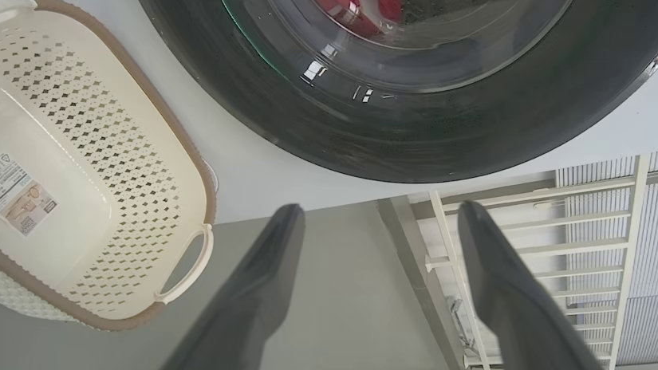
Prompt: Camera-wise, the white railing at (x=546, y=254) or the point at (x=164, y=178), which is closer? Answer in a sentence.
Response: The nearer to the camera, of the white railing at (x=546, y=254) and the point at (x=164, y=178), is the point at (x=164, y=178).

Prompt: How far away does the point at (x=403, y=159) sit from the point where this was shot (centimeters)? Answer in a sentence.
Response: From where the picture was taken, the point at (x=403, y=159) is about 39.5 cm away.

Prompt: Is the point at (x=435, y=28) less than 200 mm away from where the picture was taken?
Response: no

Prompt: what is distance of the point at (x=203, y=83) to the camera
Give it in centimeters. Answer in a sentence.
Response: The z-distance from the camera to the point at (x=203, y=83) is 38.2 cm.

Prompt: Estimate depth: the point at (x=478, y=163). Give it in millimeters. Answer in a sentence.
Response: In camera coordinates, the point at (x=478, y=163) has a depth of 377 mm.

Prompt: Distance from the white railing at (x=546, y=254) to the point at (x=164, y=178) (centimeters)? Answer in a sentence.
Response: The vector from the point at (x=164, y=178) to the white railing at (x=546, y=254) has a length of 152.1 cm.

